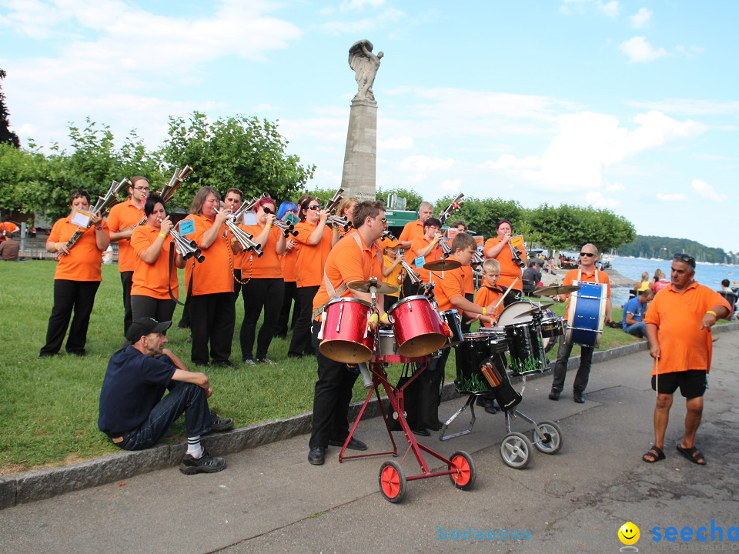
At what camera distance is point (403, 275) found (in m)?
8.24

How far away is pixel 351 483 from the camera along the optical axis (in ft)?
16.2

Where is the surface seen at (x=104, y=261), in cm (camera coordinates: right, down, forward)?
(-983, -59, 2322)

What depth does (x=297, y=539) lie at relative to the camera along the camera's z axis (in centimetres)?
397

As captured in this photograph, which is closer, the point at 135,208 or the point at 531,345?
the point at 531,345

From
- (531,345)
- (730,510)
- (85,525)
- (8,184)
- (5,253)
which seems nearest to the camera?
(85,525)

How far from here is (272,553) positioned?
12.4 feet

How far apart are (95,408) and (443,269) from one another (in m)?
3.37

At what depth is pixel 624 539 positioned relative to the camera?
13.5 feet

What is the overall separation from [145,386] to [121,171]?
20.1 metres

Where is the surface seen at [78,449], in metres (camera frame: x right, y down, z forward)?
(-2.22, 1.32, 4.78)

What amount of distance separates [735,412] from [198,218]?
7.12 meters

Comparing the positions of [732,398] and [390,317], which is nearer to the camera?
[390,317]

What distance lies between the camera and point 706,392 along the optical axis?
358 inches

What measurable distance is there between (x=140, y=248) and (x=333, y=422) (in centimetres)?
277

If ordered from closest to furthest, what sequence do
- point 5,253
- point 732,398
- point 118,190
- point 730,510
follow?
point 730,510 < point 118,190 < point 732,398 < point 5,253

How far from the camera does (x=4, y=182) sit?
33.0 m

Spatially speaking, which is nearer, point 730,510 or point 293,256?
point 730,510

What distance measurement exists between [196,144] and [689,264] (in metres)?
18.6

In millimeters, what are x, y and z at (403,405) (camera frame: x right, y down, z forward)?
(323, 1206, 5839)

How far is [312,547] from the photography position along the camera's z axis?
12.7 feet

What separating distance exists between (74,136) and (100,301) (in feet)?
45.7

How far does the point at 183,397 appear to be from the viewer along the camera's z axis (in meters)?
4.95
